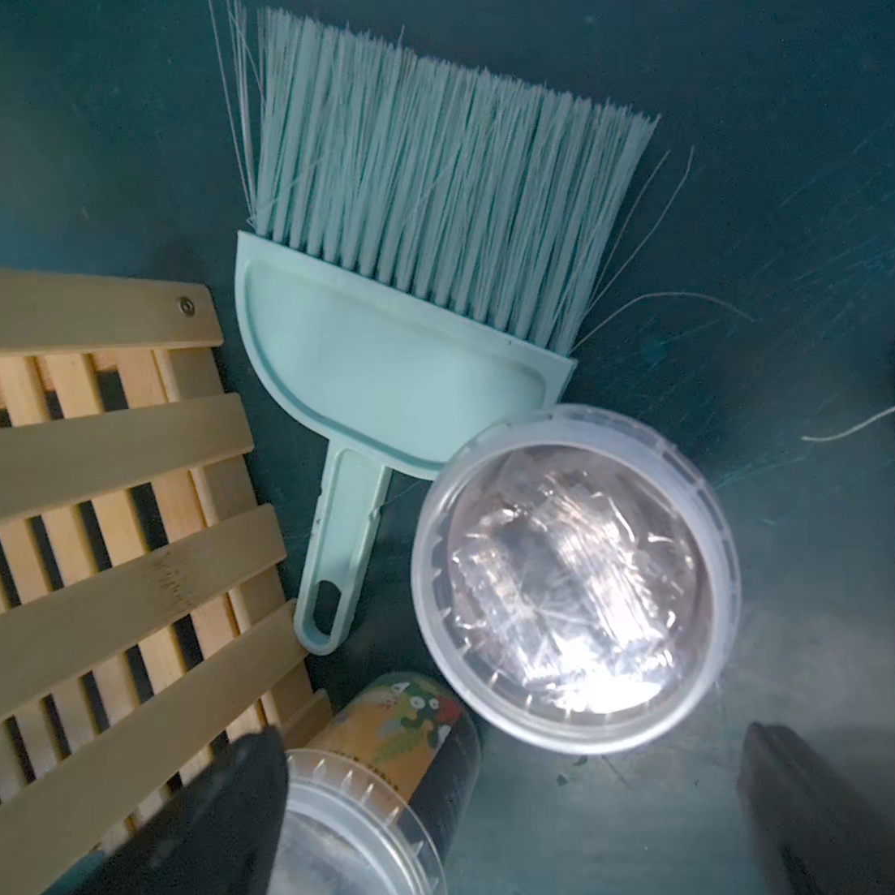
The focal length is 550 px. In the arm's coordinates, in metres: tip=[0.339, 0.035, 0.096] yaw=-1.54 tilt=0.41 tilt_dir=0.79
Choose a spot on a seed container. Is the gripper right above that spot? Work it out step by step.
Seed container: at (574, 578)
Spot straight below the gripper: (543, 685)
Offset right in the picture ≈ 0.006 m
Offset up in the picture ≈ 0.023 m
Picture right, in the arm's axes = (cos(yaw), sin(yaw)) = (cos(-1.54), sin(-1.54)) = (0.031, -1.000)
Picture up, in the arm's axes = (-sin(yaw), cos(yaw)) = (1.000, 0.031)
Move = offset right × picture right + offset up × picture up = 0.006 × (0.031, -1.000) + 0.023 × (1.000, 0.031) = (0.023, -0.005) m
Goal = tip + move = (0.339, 0.035) + (0.023, -0.005) = (0.362, 0.030) m
Distance to move = √(0.023² + (-0.005)²) = 0.024 m
Lined up (within 0.02 m)? 0.024 ≥ 0.02, so no
